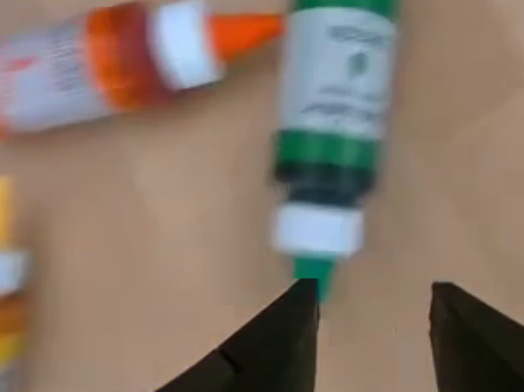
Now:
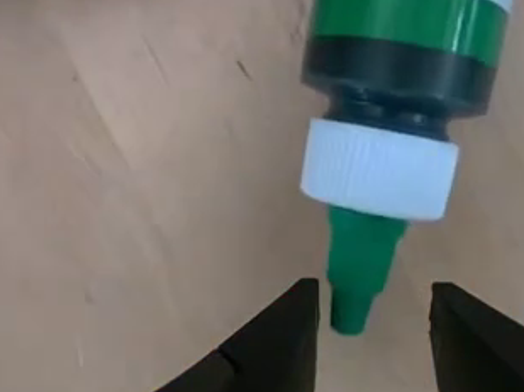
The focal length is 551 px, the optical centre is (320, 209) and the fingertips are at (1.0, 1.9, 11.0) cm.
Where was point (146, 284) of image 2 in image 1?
[184, 309]
